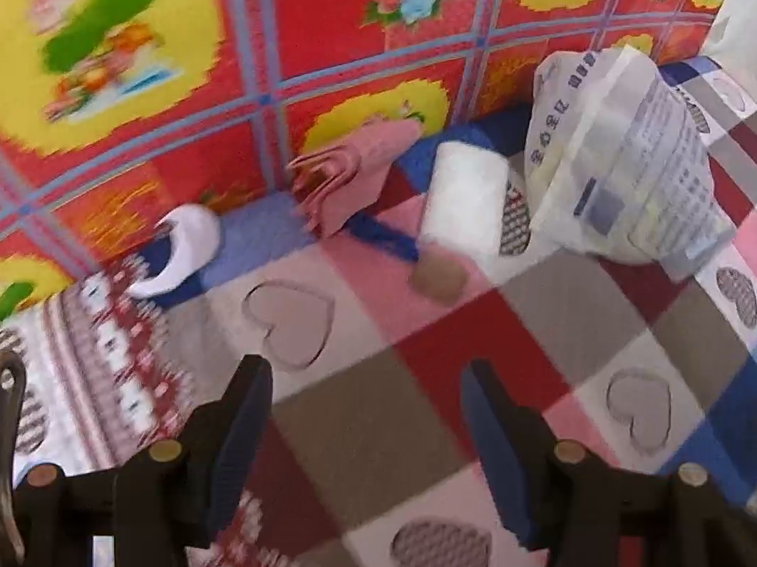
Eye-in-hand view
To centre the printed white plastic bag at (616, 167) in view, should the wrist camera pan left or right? Right.
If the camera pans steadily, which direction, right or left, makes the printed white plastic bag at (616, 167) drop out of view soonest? Left.
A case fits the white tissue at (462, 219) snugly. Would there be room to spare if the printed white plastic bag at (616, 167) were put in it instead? No.
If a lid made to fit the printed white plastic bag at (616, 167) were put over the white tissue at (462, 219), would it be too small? No.
